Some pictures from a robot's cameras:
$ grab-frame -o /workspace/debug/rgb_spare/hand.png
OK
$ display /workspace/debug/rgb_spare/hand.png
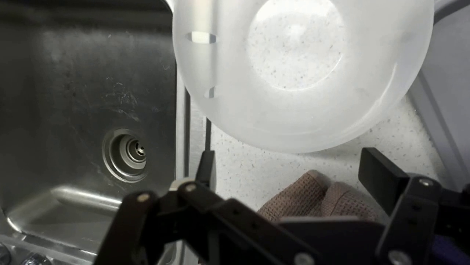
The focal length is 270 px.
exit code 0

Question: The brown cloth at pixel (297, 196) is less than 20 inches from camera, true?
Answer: yes

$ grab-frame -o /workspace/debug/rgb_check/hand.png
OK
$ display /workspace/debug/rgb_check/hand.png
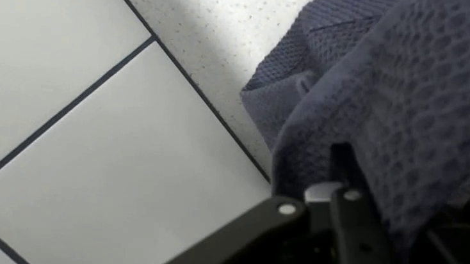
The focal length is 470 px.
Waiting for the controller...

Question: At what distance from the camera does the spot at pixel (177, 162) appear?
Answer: approx. 15.9 inches

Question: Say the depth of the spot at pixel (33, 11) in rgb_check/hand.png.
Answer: approx. 13.9 inches

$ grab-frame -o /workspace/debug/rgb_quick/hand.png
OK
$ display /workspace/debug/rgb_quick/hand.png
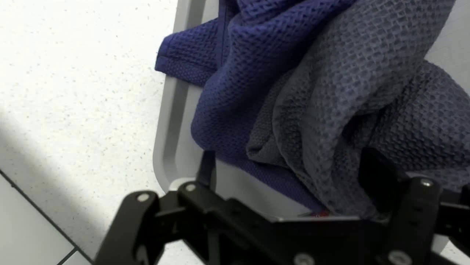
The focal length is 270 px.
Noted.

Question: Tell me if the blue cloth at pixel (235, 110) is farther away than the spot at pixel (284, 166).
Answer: no

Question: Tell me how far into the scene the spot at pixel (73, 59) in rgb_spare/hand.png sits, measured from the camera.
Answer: approx. 20.6 inches

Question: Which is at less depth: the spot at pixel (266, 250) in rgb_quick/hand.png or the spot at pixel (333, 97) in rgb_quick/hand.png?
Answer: the spot at pixel (266, 250) in rgb_quick/hand.png

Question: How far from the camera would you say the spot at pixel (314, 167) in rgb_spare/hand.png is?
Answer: approx. 12.7 inches

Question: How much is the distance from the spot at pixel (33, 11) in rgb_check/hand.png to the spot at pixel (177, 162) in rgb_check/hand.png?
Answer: approx. 6.3 inches

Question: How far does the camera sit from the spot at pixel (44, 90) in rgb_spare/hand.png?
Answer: approx. 21.5 inches

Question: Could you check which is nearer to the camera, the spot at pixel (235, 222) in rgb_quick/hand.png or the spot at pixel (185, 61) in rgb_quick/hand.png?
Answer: the spot at pixel (235, 222) in rgb_quick/hand.png

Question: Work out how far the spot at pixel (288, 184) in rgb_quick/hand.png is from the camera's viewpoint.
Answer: approx. 10.9 inches

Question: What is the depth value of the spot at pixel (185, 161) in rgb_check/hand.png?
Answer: approx. 16.2 inches

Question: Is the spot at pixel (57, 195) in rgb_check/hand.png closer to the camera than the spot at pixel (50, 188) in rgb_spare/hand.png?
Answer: yes

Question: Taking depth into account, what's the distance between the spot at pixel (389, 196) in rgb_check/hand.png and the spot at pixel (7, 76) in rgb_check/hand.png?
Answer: approx. 11.6 inches

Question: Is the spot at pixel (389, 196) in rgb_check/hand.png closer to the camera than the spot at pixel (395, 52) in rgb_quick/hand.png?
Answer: yes

